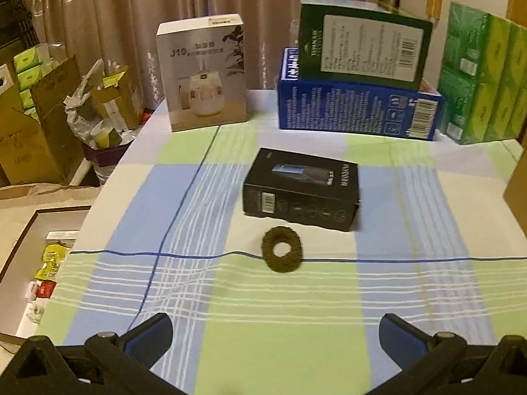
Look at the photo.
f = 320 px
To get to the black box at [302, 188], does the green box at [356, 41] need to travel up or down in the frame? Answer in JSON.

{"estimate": "down"}

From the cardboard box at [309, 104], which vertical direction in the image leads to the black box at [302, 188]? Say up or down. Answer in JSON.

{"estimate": "down"}

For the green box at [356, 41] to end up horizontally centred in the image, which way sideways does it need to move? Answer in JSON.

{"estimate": "left"}

